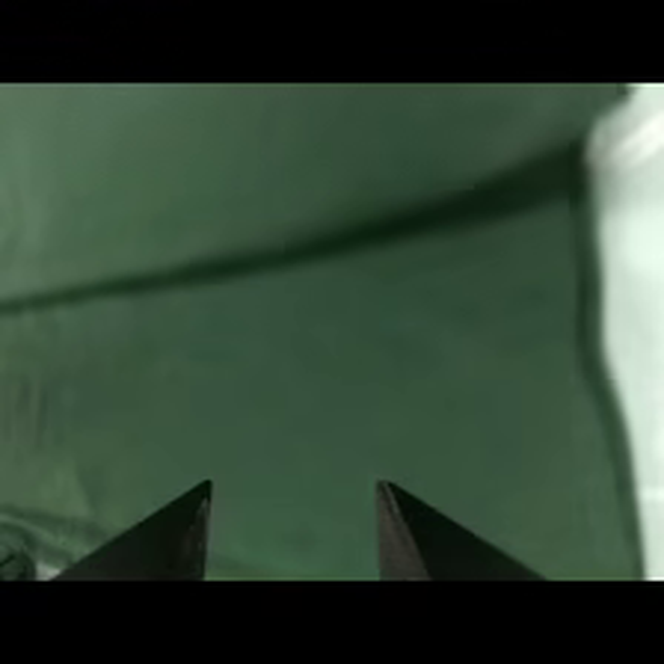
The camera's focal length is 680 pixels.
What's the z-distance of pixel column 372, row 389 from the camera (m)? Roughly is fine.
about 0.29 metres
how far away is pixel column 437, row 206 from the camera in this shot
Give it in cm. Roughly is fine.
about 25 centimetres
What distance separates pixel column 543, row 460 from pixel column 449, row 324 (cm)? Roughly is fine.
about 6 centimetres
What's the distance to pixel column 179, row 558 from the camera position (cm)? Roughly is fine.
about 16 centimetres
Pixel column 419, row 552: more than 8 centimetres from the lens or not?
yes
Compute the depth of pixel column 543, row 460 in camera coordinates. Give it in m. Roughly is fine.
about 0.25 metres
